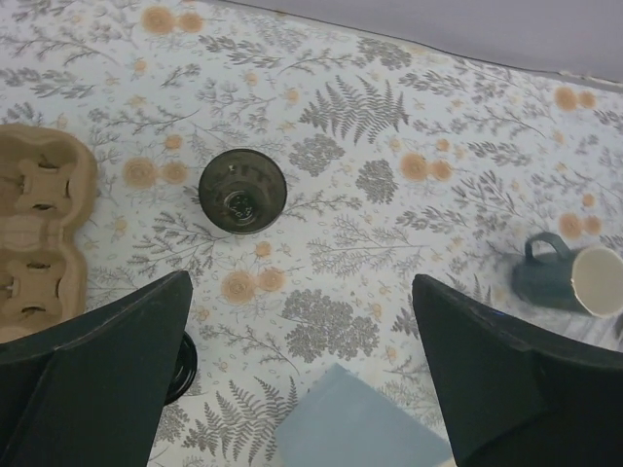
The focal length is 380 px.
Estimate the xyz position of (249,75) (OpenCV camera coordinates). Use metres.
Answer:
(-0.071, -0.213, 0.501)

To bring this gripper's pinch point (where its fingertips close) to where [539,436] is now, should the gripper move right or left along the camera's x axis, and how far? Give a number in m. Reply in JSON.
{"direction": "right", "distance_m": 0.045}

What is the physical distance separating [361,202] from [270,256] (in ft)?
0.464

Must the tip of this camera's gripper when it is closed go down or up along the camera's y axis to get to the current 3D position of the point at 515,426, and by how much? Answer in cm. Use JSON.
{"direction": "down", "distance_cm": 2.1}

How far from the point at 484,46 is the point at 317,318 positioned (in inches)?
18.39

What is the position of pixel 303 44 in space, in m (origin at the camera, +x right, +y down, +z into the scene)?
(-0.001, -0.265, 0.521)

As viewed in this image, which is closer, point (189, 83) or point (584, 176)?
point (189, 83)

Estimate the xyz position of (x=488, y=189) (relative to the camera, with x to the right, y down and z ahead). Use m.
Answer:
(0.266, -0.069, 0.549)

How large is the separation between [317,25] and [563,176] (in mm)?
430

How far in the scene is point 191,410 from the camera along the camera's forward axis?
0.441m

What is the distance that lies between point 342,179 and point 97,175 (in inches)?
11.87

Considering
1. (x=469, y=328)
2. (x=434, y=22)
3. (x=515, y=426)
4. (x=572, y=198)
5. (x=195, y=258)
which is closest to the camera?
(x=515, y=426)

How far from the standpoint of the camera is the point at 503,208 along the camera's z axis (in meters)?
0.550

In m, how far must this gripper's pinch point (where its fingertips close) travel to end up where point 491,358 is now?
0.077

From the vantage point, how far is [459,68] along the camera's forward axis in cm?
56.4

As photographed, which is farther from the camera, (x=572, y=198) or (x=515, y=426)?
(x=572, y=198)

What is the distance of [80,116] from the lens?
0.455 metres

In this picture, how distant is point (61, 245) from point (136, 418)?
0.338 meters

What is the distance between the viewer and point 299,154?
501mm

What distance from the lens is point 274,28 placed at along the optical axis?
1.692ft

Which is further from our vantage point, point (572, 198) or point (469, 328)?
point (572, 198)

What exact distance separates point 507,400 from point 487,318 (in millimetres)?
21

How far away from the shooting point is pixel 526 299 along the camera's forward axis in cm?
52.0

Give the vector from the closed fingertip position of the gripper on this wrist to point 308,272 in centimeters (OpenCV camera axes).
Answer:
(0.7, 2.7, 33.6)

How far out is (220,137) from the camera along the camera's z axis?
484 mm

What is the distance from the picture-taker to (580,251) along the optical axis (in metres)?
0.436

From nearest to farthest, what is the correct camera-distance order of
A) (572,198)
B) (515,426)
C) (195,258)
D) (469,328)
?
(515,426), (469,328), (195,258), (572,198)
